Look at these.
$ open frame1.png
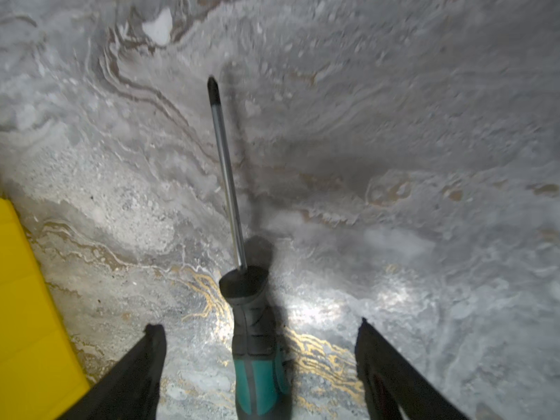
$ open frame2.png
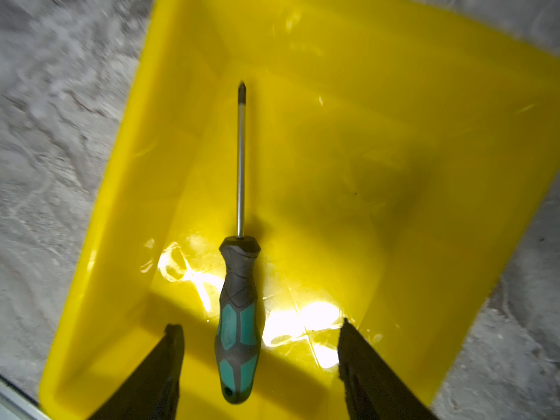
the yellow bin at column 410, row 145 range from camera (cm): 16.8
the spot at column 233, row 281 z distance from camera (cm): 15.0
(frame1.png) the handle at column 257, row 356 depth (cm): 12.3
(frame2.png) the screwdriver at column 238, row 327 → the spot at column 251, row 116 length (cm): 13.7
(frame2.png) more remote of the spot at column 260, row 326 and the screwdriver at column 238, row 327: spot at column 260, row 326
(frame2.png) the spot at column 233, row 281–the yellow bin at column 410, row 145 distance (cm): 14.7
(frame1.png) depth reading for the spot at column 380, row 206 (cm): 12.8
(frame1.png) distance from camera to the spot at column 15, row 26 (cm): 15.7
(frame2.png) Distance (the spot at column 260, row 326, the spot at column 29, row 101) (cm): 27.5
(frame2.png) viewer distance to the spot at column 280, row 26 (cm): 11.8
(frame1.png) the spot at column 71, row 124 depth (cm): 15.9
